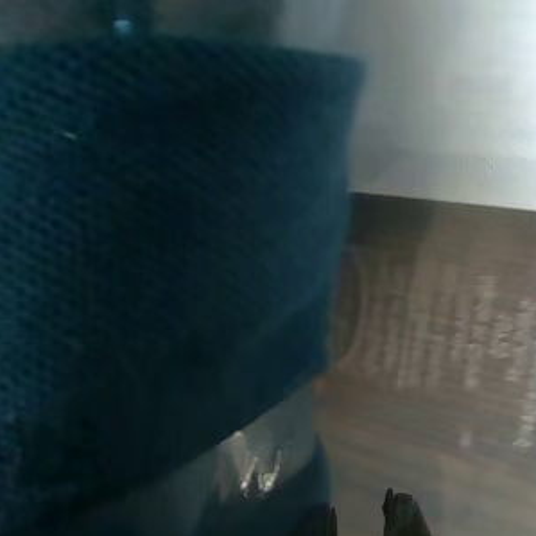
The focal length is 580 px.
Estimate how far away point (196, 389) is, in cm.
7.7
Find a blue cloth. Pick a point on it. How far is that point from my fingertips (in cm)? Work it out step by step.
Where the fingertips would meet: pixel (334, 534), depth ≈ 9.5 cm
Blue cloth: pixel (60, 207), depth ≈ 6.4 cm
Ahead = object depth − fingertip depth = 6.4 − 9.5 = -3.1 cm
Right of the fingertips ≈ -3.0 cm
Down from the fingertips ≈ -4.7 cm
Distance = √(ahead² + right² + down²) = √((-3.1)² + (-3.0)² + (-4.7)²) = 6.4 cm
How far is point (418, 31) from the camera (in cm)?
10.0
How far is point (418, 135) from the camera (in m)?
0.106
